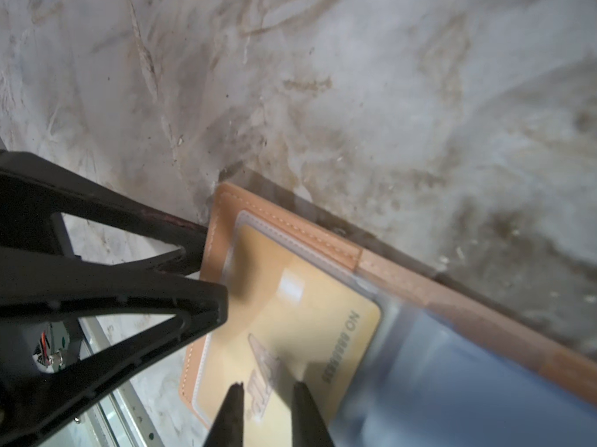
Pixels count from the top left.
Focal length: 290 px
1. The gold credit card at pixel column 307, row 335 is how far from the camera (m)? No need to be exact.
about 0.09 m
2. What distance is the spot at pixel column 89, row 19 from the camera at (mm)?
about 178 mm
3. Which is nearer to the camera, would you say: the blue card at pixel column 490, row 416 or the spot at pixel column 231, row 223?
the blue card at pixel column 490, row 416
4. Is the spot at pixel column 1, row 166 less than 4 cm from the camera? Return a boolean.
false
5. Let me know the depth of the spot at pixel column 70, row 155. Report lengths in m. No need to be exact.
about 0.21 m
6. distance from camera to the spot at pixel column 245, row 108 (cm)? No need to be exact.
about 11 cm
